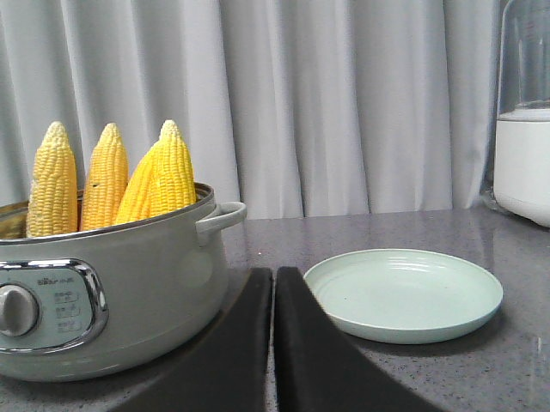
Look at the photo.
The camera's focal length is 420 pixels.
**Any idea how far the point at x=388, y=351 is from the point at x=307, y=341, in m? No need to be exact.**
About 0.32m.

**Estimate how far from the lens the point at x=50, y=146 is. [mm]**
About 469mm.

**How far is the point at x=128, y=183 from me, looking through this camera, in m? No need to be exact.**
About 0.52m.

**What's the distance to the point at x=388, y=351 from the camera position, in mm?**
About 369mm.

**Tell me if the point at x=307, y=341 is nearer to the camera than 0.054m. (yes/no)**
No.

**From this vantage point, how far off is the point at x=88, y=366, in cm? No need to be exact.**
About 34cm.

